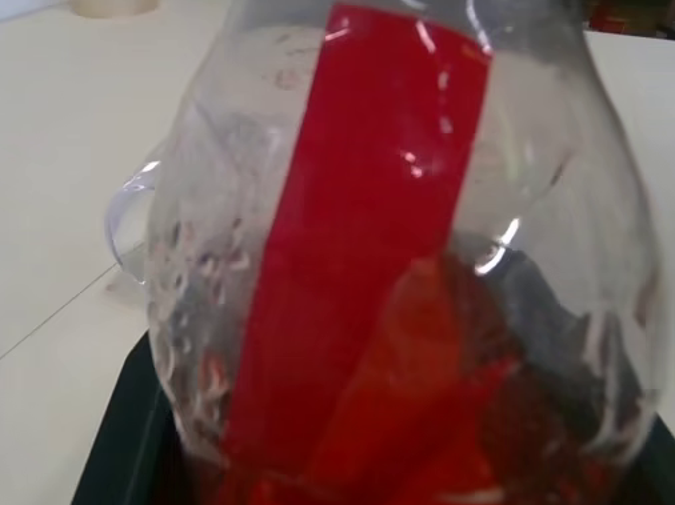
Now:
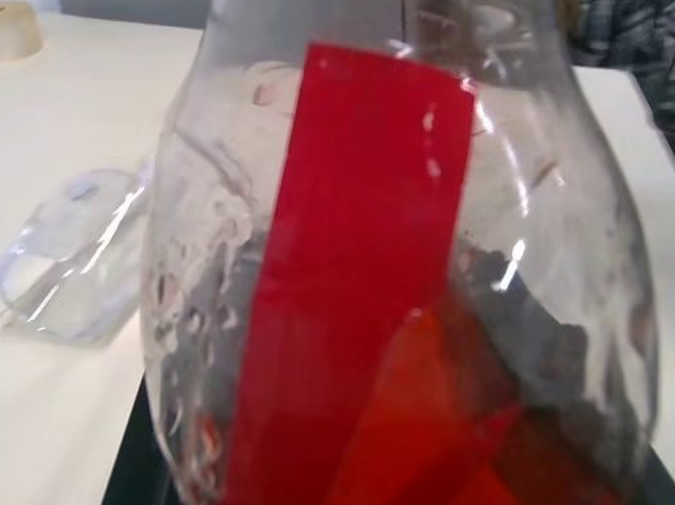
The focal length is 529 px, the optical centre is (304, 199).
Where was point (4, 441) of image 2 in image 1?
hidden
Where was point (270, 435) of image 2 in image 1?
on the gripper
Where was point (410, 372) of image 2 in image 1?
on the gripper
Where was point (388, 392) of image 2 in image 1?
on the gripper
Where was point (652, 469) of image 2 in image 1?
on the gripper
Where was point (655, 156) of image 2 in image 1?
out of view
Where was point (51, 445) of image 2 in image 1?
hidden
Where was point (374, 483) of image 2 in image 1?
on the gripper
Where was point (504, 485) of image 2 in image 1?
on the gripper
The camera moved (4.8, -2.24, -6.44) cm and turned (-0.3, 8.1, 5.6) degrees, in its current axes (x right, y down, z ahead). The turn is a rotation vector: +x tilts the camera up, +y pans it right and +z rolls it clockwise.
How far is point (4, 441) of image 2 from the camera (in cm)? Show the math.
Match in image 1: hidden, so can't triangulate
Depth by eye ≈ 23.3 cm
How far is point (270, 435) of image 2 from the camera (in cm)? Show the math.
Match in image 1: it moves with the camera, so can't triangulate
Depth by eye ≈ 5.8 cm
